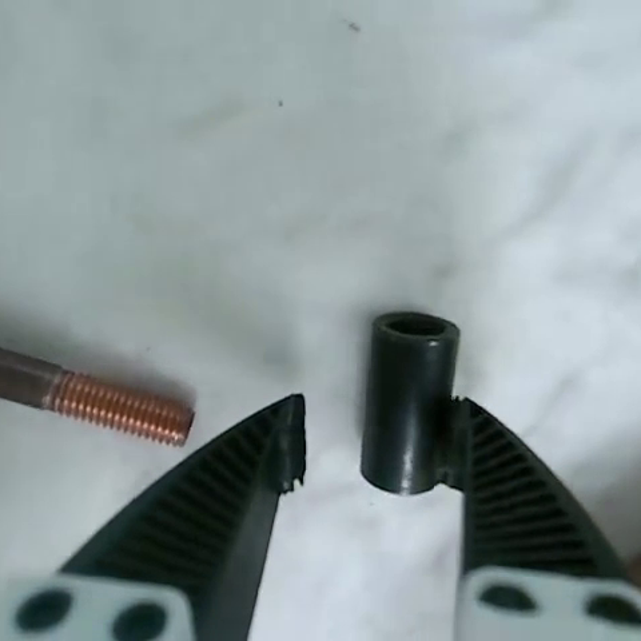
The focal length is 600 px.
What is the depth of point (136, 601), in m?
0.07
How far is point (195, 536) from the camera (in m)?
0.09
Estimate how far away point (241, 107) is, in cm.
11.3
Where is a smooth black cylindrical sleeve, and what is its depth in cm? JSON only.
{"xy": [407, 399], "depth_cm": 11.4}
